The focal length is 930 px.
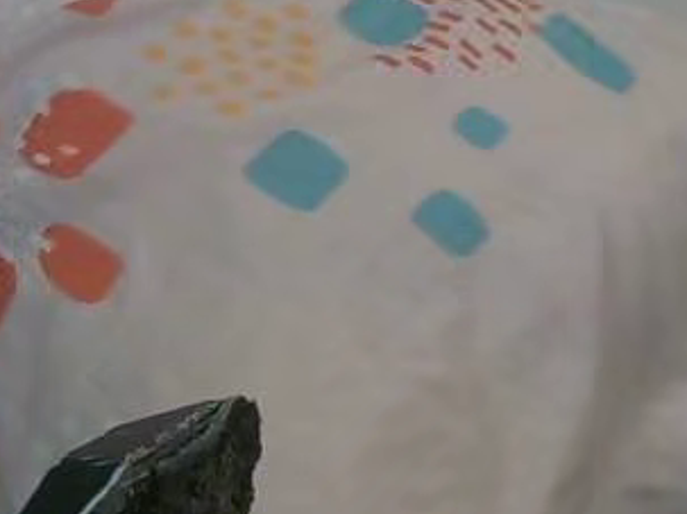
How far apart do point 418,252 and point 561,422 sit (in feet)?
0.23

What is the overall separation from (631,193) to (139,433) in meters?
0.24

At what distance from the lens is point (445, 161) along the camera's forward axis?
29.8cm

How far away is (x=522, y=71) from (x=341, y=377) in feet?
0.42

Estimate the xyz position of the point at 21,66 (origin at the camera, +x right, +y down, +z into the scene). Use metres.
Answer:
(-0.108, -0.064, 0.334)

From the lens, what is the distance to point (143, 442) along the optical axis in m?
0.09

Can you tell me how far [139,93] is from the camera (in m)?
0.31

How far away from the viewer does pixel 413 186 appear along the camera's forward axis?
293 mm

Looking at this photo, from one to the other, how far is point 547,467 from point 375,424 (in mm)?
56

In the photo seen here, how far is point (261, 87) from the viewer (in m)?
0.31

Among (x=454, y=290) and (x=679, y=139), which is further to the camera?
(x=679, y=139)

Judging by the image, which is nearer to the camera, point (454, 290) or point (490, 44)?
point (454, 290)

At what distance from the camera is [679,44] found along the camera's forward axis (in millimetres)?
358

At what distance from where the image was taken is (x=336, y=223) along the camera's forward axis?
0.944ft

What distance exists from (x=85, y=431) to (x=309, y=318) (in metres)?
0.08

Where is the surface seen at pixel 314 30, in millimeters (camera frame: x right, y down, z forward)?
(-9, -77, 324)

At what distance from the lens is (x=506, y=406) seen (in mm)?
275

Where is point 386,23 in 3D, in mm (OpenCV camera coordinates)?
(16, -80, 327)

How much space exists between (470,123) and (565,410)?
0.10m

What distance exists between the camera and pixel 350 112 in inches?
12.02

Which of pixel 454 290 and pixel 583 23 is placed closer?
pixel 454 290
